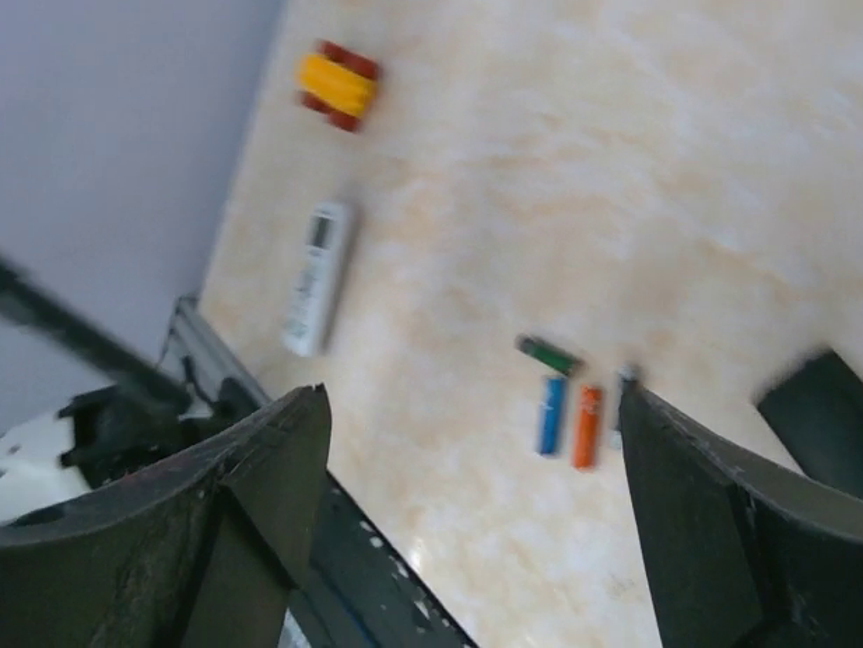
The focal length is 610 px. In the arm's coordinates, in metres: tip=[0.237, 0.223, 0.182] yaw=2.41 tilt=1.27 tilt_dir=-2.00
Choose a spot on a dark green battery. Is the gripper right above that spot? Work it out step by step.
Dark green battery: at (537, 347)
Spot straight below the gripper: (739, 437)
Offset right in the image ≈ -0.105 m
Offset up in the image ≈ 0.056 m
Image right, in the arm's axes = (cos(yaw), sin(yaw)) = (cos(2.41), sin(2.41)) = (-0.744, 0.668)
Image up, in the arm's axes = (-sin(yaw), cos(yaw)) = (-0.668, -0.744)
Move = offset right * image right + offset up * image up = -0.105 * (-0.744, 0.668) + 0.056 * (-0.668, -0.744) = (0.041, -0.112) m
New position = tip + move = (0.237, 0.223) + (0.041, -0.112) = (0.278, 0.111) m
Distance to move = sqrt(0.041^2 + (-0.112)^2) = 0.119 m
Lined up (within 0.02 m)? 0.119 >= 0.02, so no
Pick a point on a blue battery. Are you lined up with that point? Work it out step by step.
Blue battery: at (554, 382)
Spot straight below the gripper: (739, 437)
Offset right in the image ≈ -0.095 m
Offset up in the image ≈ 0.034 m
Image right, in the arm's axes = (cos(yaw), sin(yaw)) = (cos(2.41), sin(2.41)) = (-0.744, 0.668)
Image up, in the arm's axes = (-sin(yaw), cos(yaw)) = (-0.668, -0.744)
Move = offset right * image right + offset up * image up = -0.095 * (-0.744, 0.668) + 0.034 * (-0.668, -0.744) = (0.048, -0.089) m
New position = tip + move = (0.237, 0.223) + (0.048, -0.089) = (0.285, 0.134) m
Distance to move = sqrt(0.048^2 + (-0.089)^2) = 0.101 m
Lined up (within 0.02 m)? 0.101 >= 0.02, so no
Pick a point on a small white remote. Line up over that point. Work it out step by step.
Small white remote: at (332, 221)
Spot straight below the gripper: (739, 437)
Offset right in the image ≈ -0.303 m
Offset up in the image ≈ 0.189 m
Image right, in the arm's axes = (cos(yaw), sin(yaw)) = (cos(2.41), sin(2.41)) = (-0.744, 0.668)
Image up, in the arm's axes = (-sin(yaw), cos(yaw)) = (-0.668, -0.744)
Move = offset right * image right + offset up * image up = -0.303 * (-0.744, 0.668) + 0.189 * (-0.668, -0.744) = (0.099, -0.343) m
New position = tip + move = (0.237, 0.223) + (0.099, -0.343) = (0.336, -0.120) m
Distance to move = sqrt(0.099^2 + (-0.343)^2) = 0.357 m
Lined up to begin with (within 0.02 m)? 0.357 >= 0.02, so no
